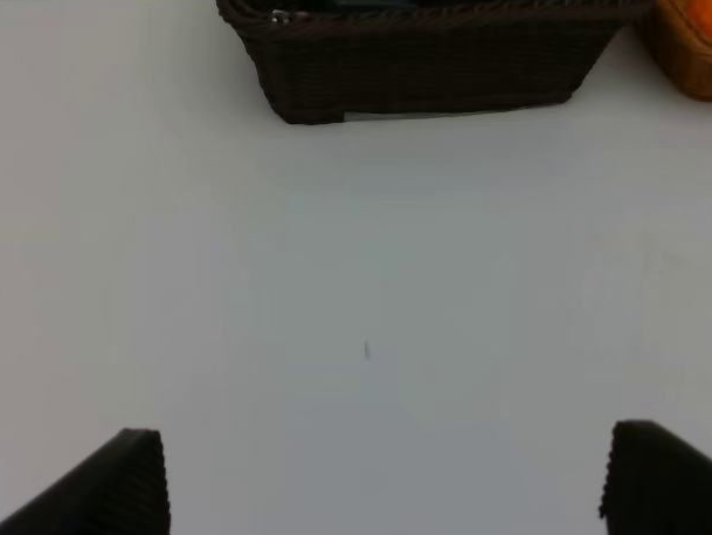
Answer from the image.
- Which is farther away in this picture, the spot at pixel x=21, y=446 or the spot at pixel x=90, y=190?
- The spot at pixel x=90, y=190
